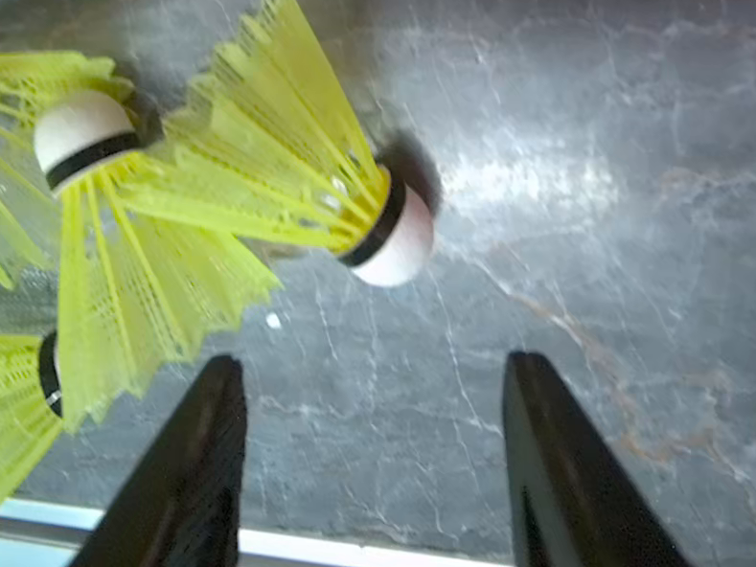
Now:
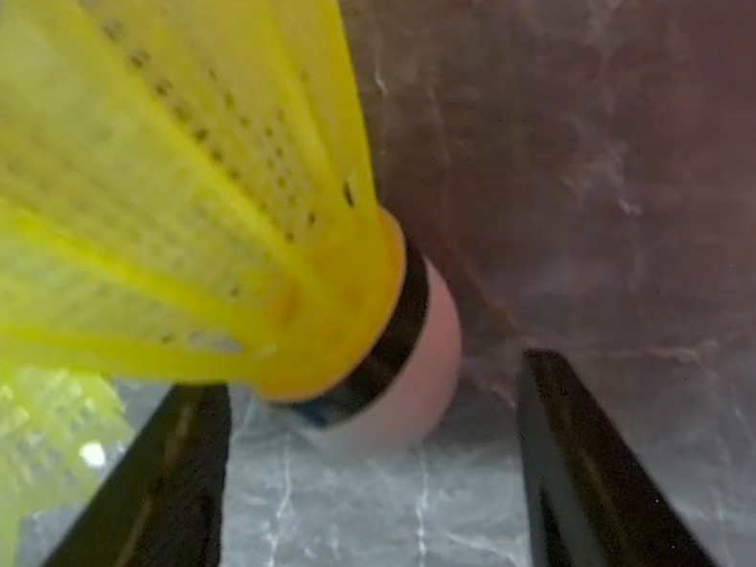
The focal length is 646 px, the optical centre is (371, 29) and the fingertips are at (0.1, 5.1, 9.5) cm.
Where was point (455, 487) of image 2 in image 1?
[464, 321]
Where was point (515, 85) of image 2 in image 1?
[446, 95]
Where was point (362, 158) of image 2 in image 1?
[361, 142]
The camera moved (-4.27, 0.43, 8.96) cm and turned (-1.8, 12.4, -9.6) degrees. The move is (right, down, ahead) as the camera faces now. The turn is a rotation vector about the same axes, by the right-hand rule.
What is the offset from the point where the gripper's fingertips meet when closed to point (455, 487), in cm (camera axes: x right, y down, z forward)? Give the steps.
In image 1: (464, 321)
Lens distortion: small
With the camera's turn undone = (464, 321) rotated by (1.8, -12.4, 9.6) degrees = (276, 297)
Disparity in y = 297 - 487 = -190 px
Pixels from centre = 297 - 29 = 268 px
Depth = (focal length * move down - pixels from centre * move ahead) / disparity = (646 * 0.43 - 268 * 8.96) / (-190) = (277.78 - 2401.28) / (-190) = -2123.5 / (-190) = 11.2 cm
Right of the camera: about 1.5 cm
Down from the camera: about 7.4 cm
From the fingertips = (right, down, depth) - fingertips = (1.5, 7.4, 11.2) - (0.1, 5.1, 9.5) = (1.4, 2.3, 1.7) cm
Between the fingers? no
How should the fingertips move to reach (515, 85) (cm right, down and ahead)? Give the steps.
In image 1: (446, 95)
Lens distortion: small
With the camera's turn undone = (446, 95) rotated by (1.8, -12.4, 9.6) degrees = (296, 74)
Disparity in x = 296 - 515 = -219 px
Pixels from centre = 296 - 371 = -75 px
Depth = (focal length * move right - pixels from centre * move ahead) / disparity = (646 * (-4.27) - (-75) * 8.96) / (-219) = (-2758.42 - (-672)) / (-219) = -2086.42 / (-219) = 9.5 cm
Right of the camera = (x - centre x) * depth / focal length = (515 - 371) * 9.5 / 646 = 2.1 cm
Down from the camera = (y - centre y) * depth / focal length = (85 - 29) * 9.5 / 646 = 0.8 cm
From the fingertips = (right, down, depth) - fingertips = (2.1, 0.8, 9.5) - (0.1, 5.1, 9.5) = (2.0, -4.3, 0.0) cm
Between the fingers? no
